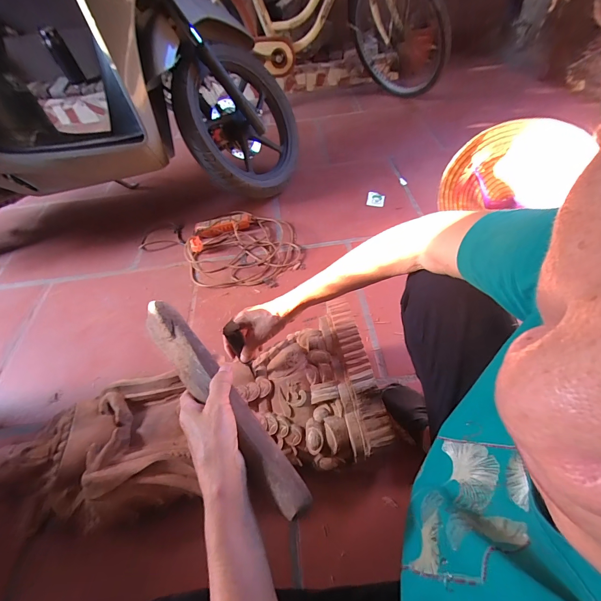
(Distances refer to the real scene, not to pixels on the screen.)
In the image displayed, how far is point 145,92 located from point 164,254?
1.571 ft

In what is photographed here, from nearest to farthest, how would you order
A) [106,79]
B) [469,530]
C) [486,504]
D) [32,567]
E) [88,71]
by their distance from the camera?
[469,530]
[486,504]
[32,567]
[106,79]
[88,71]

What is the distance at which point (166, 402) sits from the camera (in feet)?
2.040

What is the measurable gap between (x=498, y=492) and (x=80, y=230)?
152.8 centimetres

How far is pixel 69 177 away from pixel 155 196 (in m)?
0.312

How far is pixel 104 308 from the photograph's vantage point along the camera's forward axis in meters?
0.977

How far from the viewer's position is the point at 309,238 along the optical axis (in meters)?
1.100

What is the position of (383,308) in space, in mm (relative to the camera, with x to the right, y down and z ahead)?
(230, 22, 867)

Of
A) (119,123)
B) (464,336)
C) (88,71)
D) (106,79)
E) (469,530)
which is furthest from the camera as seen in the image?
(88,71)

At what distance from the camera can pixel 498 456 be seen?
27.9cm

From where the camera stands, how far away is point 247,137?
114.8 centimetres

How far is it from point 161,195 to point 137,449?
0.991 m

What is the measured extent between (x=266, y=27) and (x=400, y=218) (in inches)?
39.12

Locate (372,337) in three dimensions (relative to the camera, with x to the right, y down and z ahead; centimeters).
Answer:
(19.2, 9.8, 83.4)

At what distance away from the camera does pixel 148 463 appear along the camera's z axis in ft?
1.751

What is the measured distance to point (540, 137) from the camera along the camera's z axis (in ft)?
3.351

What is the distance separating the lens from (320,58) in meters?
1.890

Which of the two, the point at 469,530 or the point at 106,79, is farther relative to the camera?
the point at 106,79

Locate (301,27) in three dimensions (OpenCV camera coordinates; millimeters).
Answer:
(3, -1408, 1613)

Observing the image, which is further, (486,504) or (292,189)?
(292,189)

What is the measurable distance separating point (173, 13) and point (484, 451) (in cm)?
119.5

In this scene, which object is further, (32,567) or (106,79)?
(106,79)

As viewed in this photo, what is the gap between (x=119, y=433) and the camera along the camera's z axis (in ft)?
1.883
